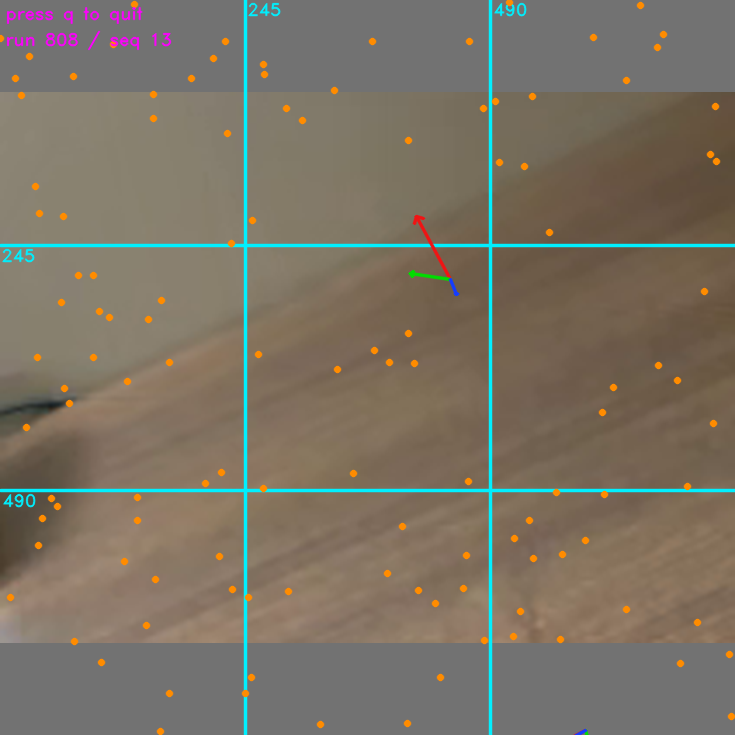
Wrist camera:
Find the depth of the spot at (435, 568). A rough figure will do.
399 millimetres.
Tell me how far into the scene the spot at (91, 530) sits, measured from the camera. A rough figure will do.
512 millimetres.
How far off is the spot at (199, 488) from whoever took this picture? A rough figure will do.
503 millimetres.
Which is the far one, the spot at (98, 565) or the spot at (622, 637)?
The spot at (98, 565).
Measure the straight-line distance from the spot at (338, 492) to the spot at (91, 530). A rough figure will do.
127 millimetres.
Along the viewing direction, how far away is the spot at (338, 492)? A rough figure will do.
459 millimetres.
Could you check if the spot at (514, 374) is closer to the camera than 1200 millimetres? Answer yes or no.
Yes.
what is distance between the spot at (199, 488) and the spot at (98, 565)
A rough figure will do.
54 millimetres.
